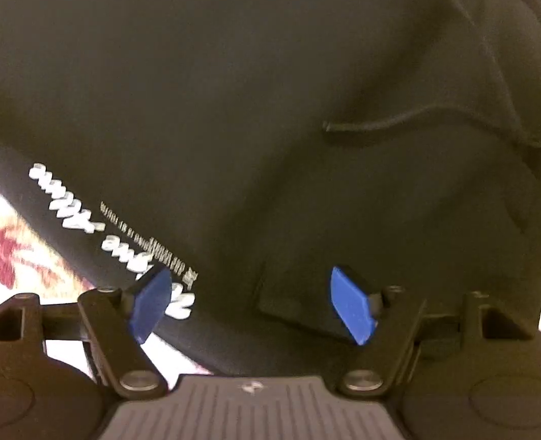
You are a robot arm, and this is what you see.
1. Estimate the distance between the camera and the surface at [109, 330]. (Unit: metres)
0.079 m
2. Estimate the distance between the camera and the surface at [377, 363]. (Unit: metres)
0.070 m
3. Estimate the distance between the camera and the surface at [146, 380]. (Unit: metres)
0.064 m
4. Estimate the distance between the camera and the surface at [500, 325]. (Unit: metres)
0.081 m
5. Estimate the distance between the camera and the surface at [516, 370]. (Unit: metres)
0.059 m
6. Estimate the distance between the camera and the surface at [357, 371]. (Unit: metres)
0.068 m
